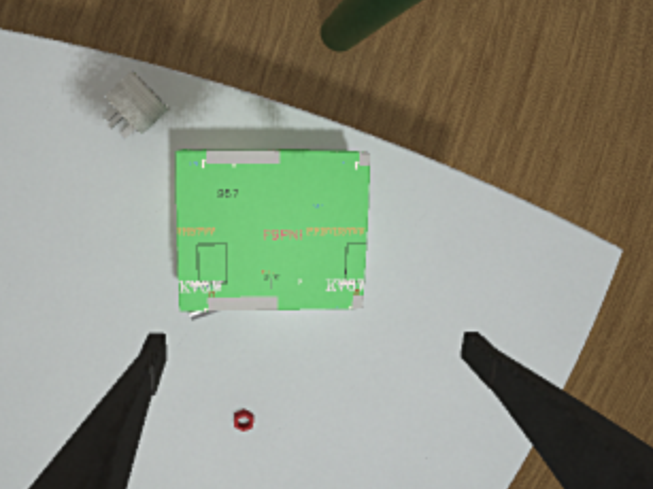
Input: How much approach distance remains between the fingertips and the nut at (243, 426) (cm)? Tell me briefly.
Output: Around 29.2 cm forward.
Input: From the wrist camera, does the charger at (135, 105) show up left or right of the gripper? Tell me briefly.
Output: It's left for the charger at (135, 105).
Input: how far is point (371, 453) in front of gripper along the direction its pointing
(Unit: cm) Tell me briefly.
Output: Roughly 30.2 cm ahead of the tips.
Input: Under 70 cm from my fingertips to point (469, 405)? (Y/N)
Output: Y
